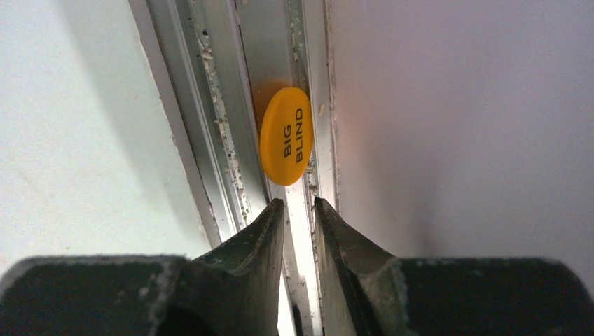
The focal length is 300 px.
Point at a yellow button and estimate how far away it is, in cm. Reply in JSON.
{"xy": [287, 124], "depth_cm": 14.1}
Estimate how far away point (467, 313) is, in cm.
3.0
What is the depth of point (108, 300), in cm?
3.1
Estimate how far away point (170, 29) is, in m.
0.104
